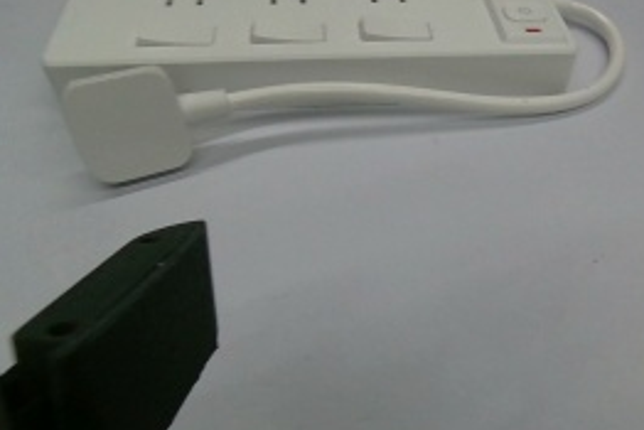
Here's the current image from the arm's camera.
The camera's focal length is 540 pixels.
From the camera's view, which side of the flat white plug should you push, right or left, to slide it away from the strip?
right
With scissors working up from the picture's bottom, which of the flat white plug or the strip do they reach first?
the flat white plug
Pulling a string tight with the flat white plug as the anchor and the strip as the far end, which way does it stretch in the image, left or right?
right
